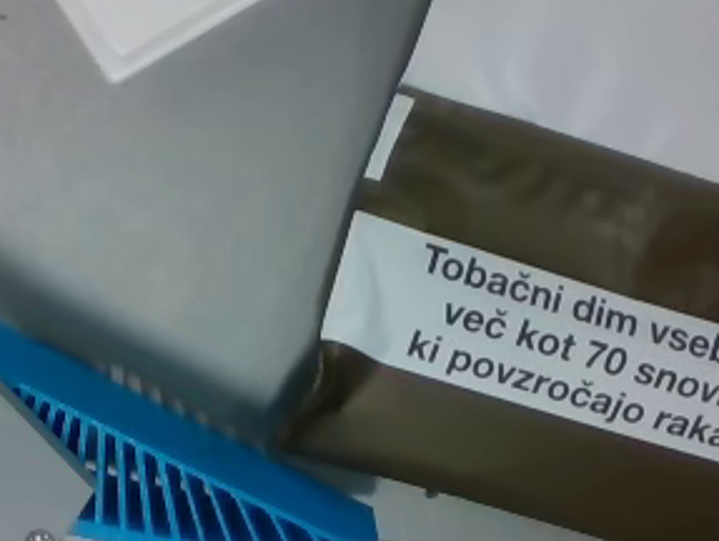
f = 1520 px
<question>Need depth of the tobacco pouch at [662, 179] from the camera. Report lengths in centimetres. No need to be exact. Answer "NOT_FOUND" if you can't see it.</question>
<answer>39</answer>
